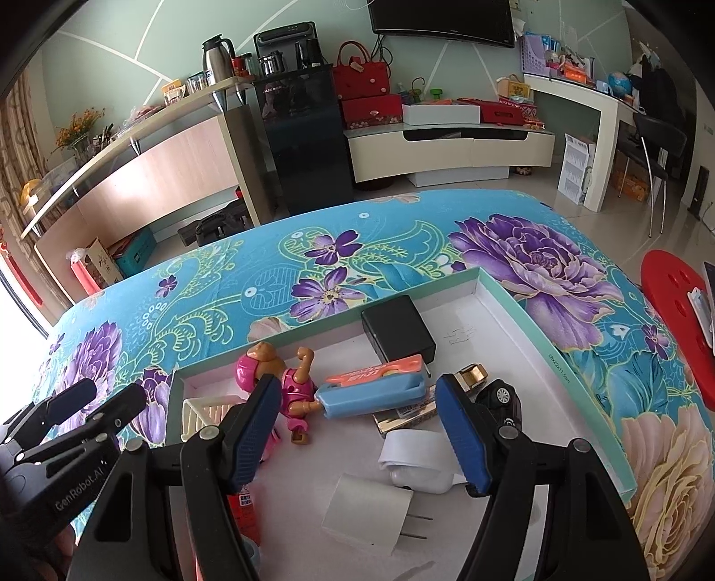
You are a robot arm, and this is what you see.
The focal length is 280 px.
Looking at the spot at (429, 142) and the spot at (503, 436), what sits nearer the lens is the spot at (503, 436).
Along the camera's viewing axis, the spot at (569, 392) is 14.4 centimetres out.
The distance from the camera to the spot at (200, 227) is 91.5 centimetres.
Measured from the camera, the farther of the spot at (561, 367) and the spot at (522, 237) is the spot at (522, 237).
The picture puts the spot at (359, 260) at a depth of 29.7 centimetres.
